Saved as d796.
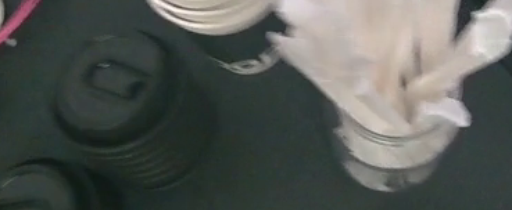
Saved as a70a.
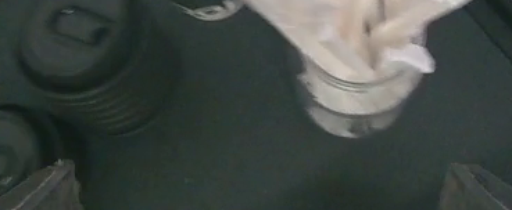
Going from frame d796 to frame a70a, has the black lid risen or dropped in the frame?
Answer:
risen
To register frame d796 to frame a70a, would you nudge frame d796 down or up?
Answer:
up
